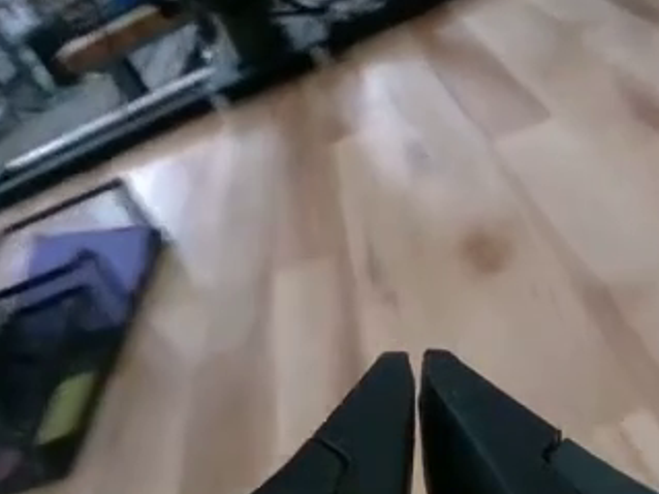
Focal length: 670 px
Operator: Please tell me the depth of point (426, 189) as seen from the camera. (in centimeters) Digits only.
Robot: 38.6
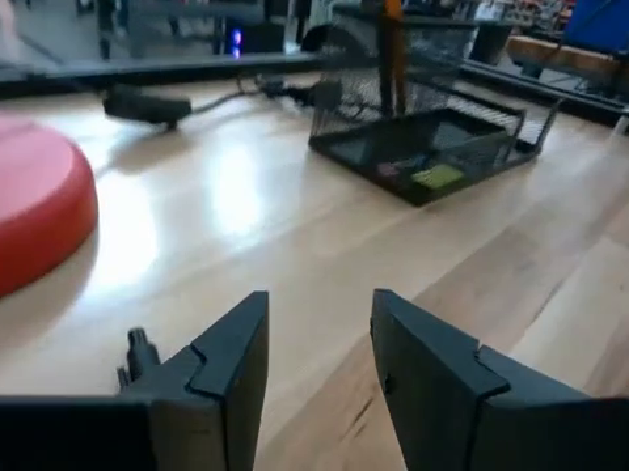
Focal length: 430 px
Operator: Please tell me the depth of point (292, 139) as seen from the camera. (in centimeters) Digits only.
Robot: 35.0
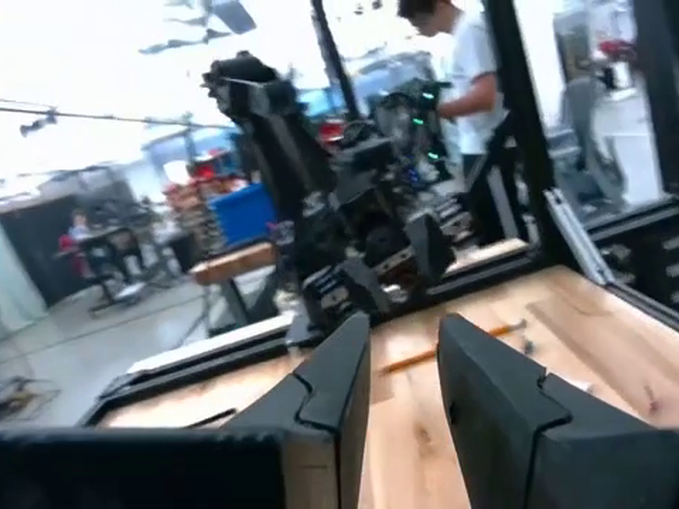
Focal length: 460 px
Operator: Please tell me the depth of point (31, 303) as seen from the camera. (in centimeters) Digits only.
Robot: 491.3
